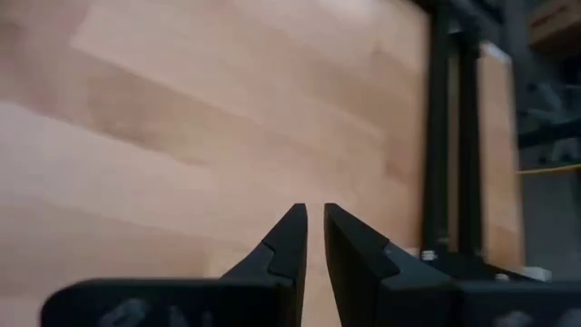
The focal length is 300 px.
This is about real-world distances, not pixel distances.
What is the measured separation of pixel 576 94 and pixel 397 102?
303.9 centimetres

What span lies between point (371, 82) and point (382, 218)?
0.429 feet

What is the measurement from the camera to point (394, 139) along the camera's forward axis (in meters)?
0.28

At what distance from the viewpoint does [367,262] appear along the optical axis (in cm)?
6.6

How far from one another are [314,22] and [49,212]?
0.25 metres

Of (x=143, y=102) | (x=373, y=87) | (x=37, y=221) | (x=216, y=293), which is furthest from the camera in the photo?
(x=373, y=87)

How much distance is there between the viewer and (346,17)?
290mm

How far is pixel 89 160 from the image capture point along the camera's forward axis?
0.17 meters

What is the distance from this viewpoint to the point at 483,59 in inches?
14.61

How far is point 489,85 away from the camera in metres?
0.37

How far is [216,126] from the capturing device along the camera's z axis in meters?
0.21

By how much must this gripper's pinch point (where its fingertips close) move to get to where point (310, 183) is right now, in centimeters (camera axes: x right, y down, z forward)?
(0.7, -0.3, 12.2)

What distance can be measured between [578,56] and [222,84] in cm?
356.5

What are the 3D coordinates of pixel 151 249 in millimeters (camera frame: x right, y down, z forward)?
(-82, 51, 174)

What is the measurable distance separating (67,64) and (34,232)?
100mm

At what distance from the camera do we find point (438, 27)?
34.5 centimetres

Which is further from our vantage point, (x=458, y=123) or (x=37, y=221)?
(x=458, y=123)

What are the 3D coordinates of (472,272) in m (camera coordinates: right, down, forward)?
(0.167, 0.099, 0.265)

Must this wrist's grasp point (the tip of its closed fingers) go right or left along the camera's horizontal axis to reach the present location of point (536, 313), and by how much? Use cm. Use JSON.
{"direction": "right", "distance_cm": 1.9}

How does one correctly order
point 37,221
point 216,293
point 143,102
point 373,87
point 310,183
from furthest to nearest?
point 373,87, point 310,183, point 143,102, point 37,221, point 216,293

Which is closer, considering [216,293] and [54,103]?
[216,293]

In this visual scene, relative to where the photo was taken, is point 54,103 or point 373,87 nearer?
point 54,103

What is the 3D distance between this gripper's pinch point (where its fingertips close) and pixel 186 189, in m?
0.11

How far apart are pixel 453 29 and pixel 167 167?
0.37 metres

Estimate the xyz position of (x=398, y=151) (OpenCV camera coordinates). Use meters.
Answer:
(0.105, -0.012, 0.281)

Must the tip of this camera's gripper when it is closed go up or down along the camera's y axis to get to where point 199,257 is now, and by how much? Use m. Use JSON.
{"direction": "down", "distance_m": 0.040}

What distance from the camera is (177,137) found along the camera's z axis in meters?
0.20
